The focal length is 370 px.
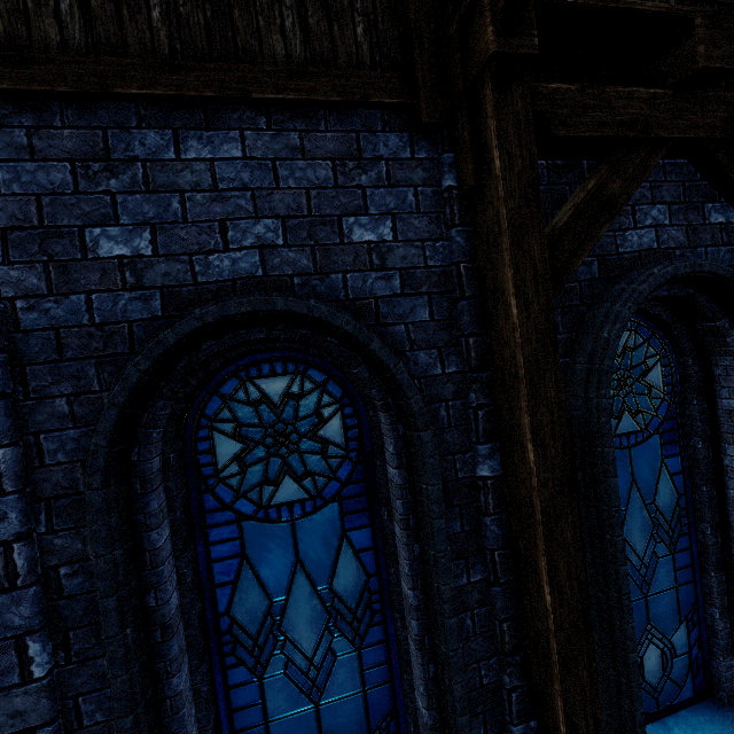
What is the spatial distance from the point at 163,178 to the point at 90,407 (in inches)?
53.1

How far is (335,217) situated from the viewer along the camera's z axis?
231 cm

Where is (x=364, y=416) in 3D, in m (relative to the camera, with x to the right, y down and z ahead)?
(-0.02, 0.37, 2.76)

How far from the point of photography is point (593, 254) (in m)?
2.75

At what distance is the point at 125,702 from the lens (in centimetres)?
179

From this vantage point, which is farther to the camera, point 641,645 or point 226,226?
point 641,645

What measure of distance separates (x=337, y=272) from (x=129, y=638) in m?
2.24

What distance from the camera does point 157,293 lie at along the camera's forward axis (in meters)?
2.09

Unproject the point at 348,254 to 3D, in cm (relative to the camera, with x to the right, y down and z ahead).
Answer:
(-12, -72, 233)

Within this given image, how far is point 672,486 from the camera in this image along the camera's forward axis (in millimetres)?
3404

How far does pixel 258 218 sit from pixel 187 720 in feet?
9.64

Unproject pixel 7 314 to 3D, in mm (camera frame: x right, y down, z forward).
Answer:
(-1888, -274, 1927)

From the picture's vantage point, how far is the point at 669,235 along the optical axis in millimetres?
2906

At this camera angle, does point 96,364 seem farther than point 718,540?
No

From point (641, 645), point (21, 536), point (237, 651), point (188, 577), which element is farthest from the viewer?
point (641, 645)

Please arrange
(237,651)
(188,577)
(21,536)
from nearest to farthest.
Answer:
(21,536), (188,577), (237,651)

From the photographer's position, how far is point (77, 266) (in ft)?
6.56

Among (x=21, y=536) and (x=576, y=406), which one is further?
(x=576, y=406)

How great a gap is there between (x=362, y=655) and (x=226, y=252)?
3.00 metres

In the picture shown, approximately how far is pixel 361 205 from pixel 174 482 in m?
2.15

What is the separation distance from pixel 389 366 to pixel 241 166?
1.48 metres

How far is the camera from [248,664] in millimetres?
2562

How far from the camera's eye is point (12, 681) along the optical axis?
6.12 ft
